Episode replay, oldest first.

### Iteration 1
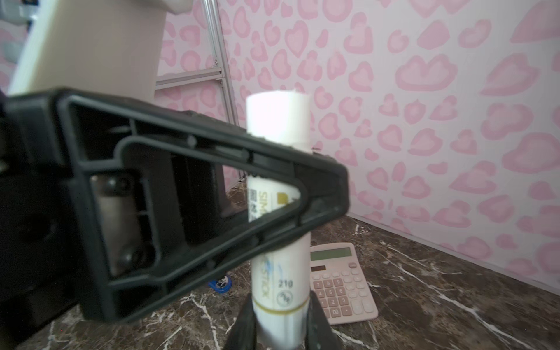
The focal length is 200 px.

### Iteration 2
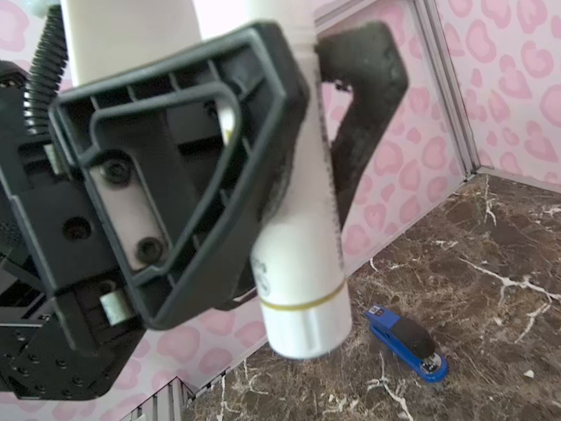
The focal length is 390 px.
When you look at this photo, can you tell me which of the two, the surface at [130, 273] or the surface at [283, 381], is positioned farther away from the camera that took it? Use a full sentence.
Checking the surface at [130, 273] against the surface at [283, 381], the farther from the camera turns out to be the surface at [283, 381].

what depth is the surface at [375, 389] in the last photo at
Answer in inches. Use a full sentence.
In camera coordinates, the surface at [375, 389] in the last photo has a depth of 19.7 inches.

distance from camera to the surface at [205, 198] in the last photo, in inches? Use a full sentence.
From the look of it, the surface at [205, 198] in the last photo is 3.5 inches from the camera.

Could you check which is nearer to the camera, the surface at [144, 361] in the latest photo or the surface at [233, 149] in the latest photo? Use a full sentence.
Between the surface at [144, 361] in the latest photo and the surface at [233, 149] in the latest photo, the one closer to the camera is the surface at [233, 149] in the latest photo.

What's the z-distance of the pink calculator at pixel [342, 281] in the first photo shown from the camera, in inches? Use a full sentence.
The photo places the pink calculator at pixel [342, 281] in the first photo shown at a depth of 16.4 inches.

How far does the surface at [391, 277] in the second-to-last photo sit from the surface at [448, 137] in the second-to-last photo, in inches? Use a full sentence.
Measured in 3D, the distance from the surface at [448, 137] in the second-to-last photo to the surface at [391, 277] in the second-to-last photo is 12.2 inches.

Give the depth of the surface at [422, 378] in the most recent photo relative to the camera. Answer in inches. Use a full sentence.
Relative to the camera, the surface at [422, 378] in the most recent photo sits at a depth of 18.4 inches.

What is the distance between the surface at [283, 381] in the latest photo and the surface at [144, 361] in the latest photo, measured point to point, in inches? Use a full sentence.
A straight line from the surface at [283, 381] in the latest photo to the surface at [144, 361] in the latest photo would be 11.0 inches long.

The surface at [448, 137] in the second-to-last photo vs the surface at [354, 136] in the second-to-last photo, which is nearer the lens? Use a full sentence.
Between the surface at [448, 137] in the second-to-last photo and the surface at [354, 136] in the second-to-last photo, the one that comes first in depth is the surface at [448, 137] in the second-to-last photo.

